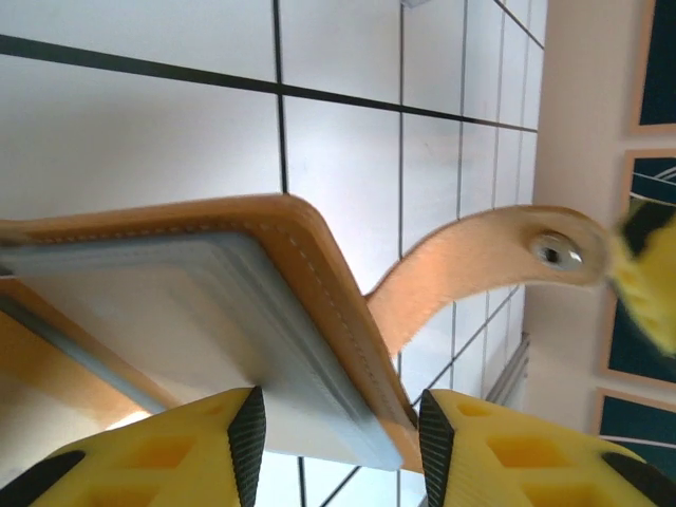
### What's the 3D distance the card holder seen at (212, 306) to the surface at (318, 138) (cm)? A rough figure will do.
About 12 cm apart.

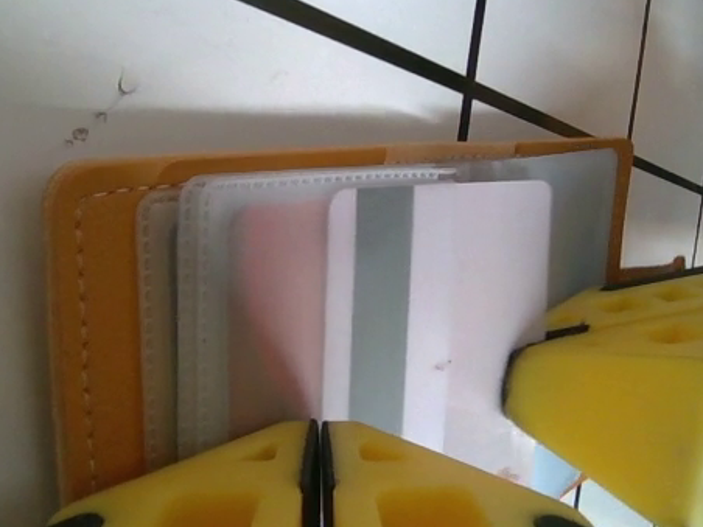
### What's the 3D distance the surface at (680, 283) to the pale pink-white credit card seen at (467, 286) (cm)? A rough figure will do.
About 6 cm apart.

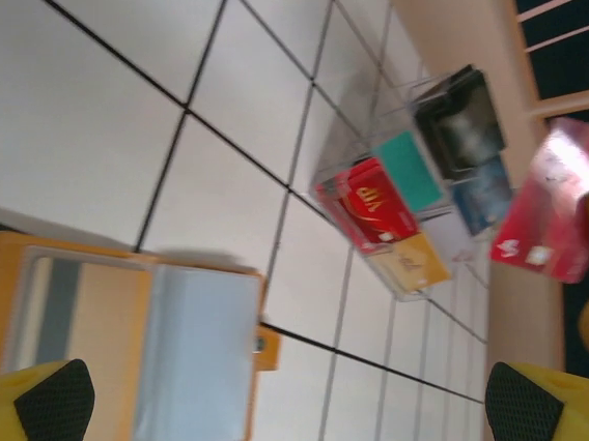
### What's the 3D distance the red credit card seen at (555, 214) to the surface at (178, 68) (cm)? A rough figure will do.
About 23 cm apart.

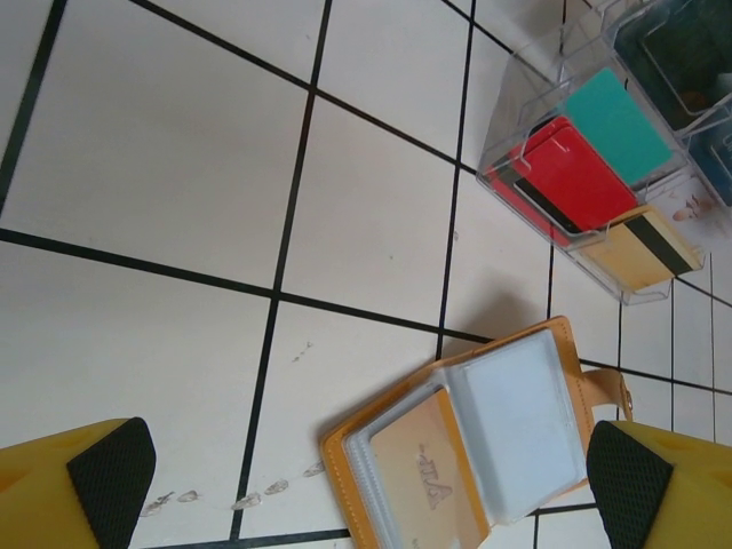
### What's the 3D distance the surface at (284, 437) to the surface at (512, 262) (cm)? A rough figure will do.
About 18 cm apart.

